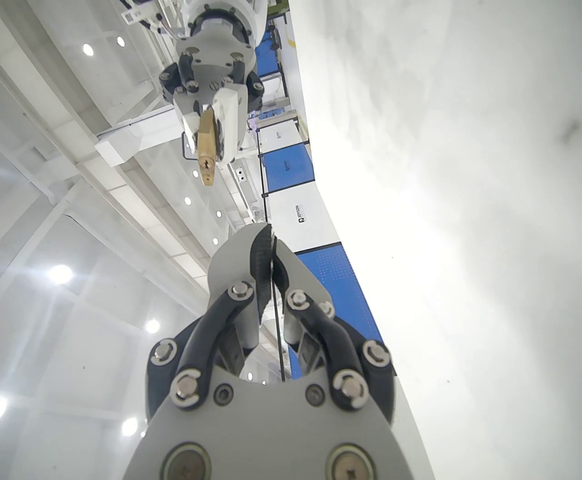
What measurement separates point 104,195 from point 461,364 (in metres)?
5.617

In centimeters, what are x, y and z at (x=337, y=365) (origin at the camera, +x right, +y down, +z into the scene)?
(1.9, 3.7, 6.4)

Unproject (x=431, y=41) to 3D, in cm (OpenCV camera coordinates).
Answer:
(9.2, -11.7, 11.6)

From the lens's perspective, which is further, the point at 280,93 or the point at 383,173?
the point at 280,93

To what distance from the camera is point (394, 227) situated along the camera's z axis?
0.235m

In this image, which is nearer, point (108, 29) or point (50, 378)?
point (50, 378)

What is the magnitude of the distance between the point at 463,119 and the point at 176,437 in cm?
17.9

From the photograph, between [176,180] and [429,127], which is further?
[176,180]

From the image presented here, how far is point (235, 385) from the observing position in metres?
0.061

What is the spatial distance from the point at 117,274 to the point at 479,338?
5.150 m

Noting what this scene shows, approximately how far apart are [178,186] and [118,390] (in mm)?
4244

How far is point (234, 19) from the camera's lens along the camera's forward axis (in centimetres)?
22.0

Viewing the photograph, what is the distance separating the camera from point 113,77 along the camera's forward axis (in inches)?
150.61

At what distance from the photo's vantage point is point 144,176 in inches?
186.13

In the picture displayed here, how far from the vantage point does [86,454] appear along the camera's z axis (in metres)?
2.708

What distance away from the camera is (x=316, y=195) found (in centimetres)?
330.4

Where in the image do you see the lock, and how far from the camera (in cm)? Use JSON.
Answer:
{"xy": [207, 152], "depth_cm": 15.4}

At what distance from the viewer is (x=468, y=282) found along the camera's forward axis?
0.449 feet
